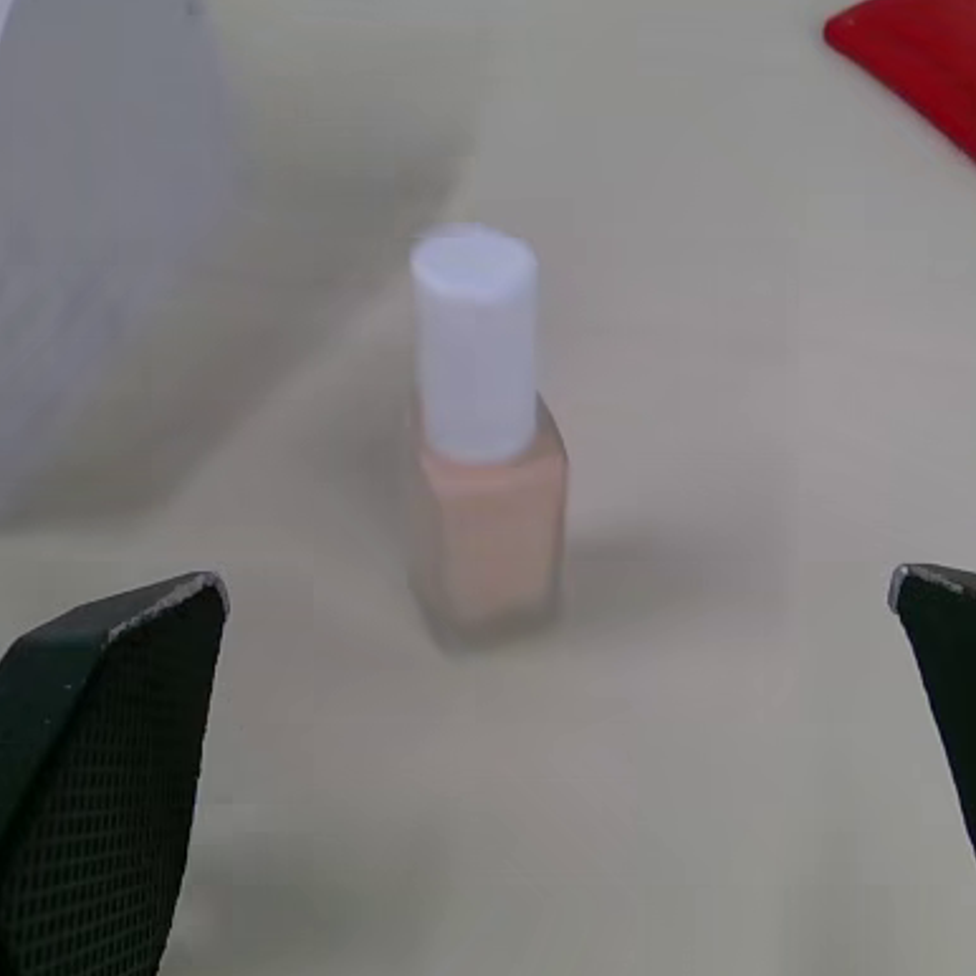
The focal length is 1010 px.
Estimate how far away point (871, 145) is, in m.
0.411
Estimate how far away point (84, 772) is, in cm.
6.6
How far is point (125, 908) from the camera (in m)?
0.072
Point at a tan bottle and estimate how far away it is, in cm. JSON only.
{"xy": [489, 463], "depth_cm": 21.3}
